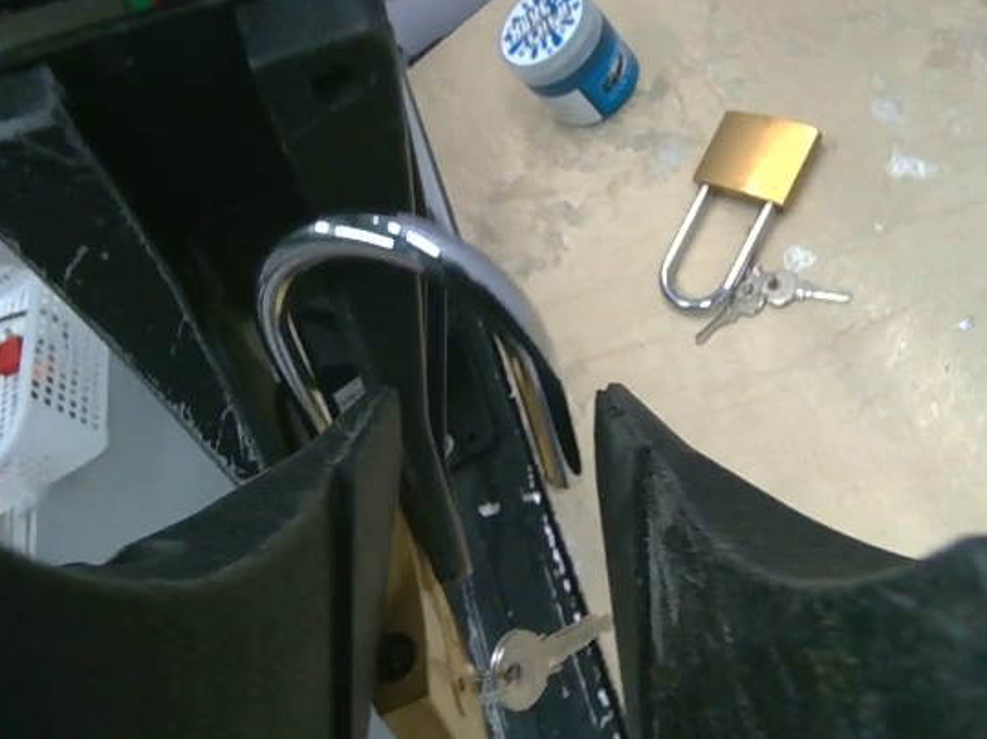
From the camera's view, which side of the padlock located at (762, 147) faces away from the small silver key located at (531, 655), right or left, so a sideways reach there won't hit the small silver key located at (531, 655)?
Right.
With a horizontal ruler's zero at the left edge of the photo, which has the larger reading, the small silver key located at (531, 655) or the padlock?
The padlock.
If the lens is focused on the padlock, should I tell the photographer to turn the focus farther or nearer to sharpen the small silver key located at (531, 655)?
Nearer.
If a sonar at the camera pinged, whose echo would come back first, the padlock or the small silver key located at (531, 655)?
The small silver key.
